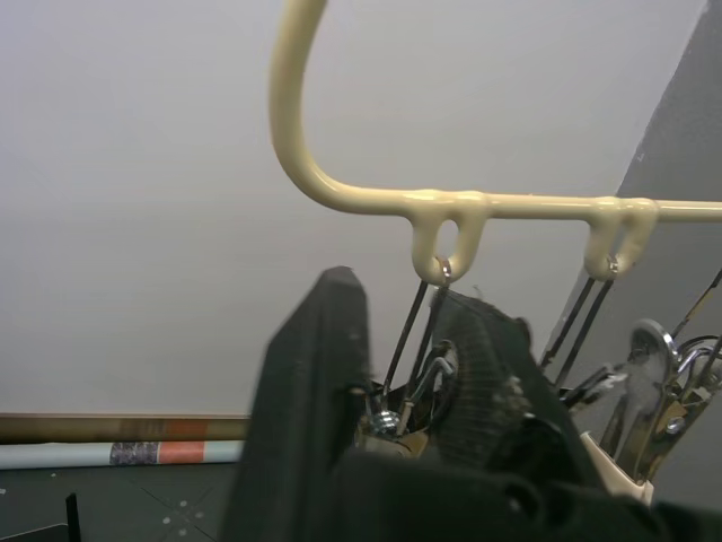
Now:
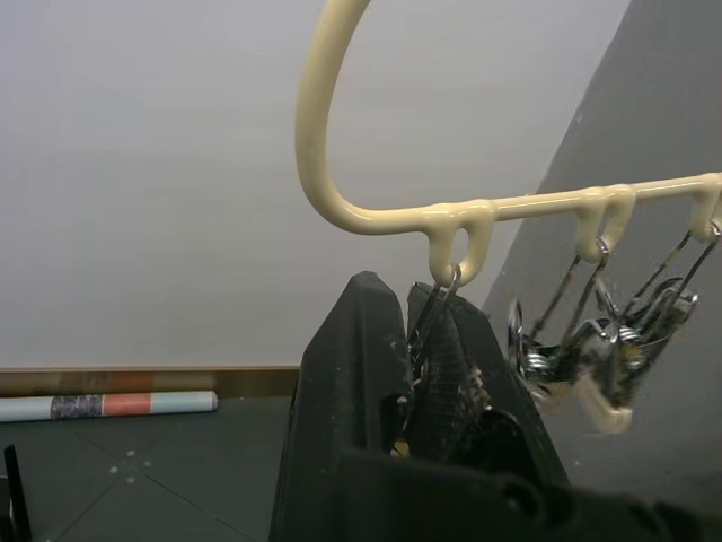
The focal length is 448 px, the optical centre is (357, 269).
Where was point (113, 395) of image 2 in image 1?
[168, 443]
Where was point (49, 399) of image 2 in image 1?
[109, 445]
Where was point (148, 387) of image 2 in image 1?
[202, 436]
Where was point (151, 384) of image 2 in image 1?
[205, 432]
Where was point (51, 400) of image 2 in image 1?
[111, 446]
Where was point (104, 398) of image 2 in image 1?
[160, 445]
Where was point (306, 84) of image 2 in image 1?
moved
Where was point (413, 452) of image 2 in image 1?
on the gripper
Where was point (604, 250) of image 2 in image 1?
moved
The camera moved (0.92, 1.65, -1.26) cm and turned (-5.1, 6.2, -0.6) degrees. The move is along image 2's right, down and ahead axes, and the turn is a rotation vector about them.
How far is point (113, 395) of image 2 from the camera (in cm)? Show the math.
Match in image 1: (168, 443)
Lens distortion: small
With the camera's turn undone = (168, 443) rotated by (5.1, -6.2, 0.6) degrees = (113, 404)
Disparity in y = 404 - 395 = 9 px, too small to triangulate
Estimated depth ≈ 94.1 cm
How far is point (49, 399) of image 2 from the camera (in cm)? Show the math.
Match in image 1: (109, 445)
Lens distortion: small
With the camera's turn undone = (109, 445) rotated by (5.1, -6.2, 0.6) degrees = (49, 408)
Disparity in y = 408 - 399 = 9 px, too small to triangulate
Estimated depth ≈ 89.7 cm
